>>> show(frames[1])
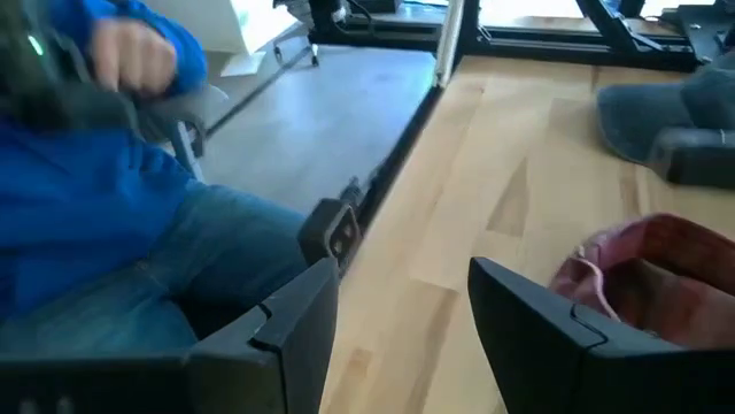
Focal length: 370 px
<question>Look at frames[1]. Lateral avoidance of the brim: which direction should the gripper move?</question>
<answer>left</answer>
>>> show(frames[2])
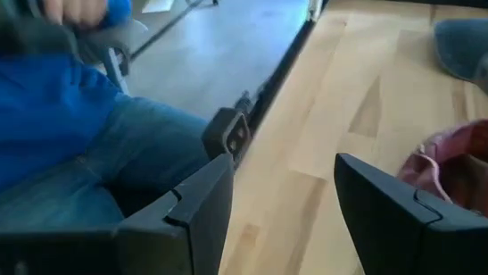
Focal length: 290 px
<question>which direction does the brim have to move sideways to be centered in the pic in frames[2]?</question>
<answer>left</answer>
